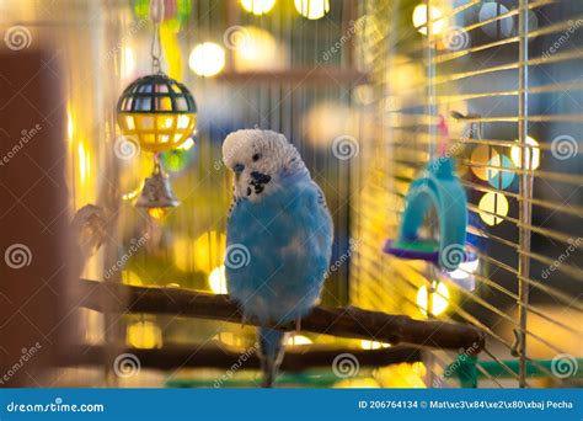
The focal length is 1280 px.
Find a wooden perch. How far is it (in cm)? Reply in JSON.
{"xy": [308, 324], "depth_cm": 76.0}
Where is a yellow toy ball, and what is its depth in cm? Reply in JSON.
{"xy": [156, 112], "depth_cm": 74.4}
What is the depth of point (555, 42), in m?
0.766
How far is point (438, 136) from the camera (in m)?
0.761
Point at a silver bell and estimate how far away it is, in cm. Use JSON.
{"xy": [158, 191], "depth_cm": 74.9}
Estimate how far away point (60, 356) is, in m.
0.773
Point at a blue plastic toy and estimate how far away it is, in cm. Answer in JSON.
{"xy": [448, 213], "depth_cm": 75.4}
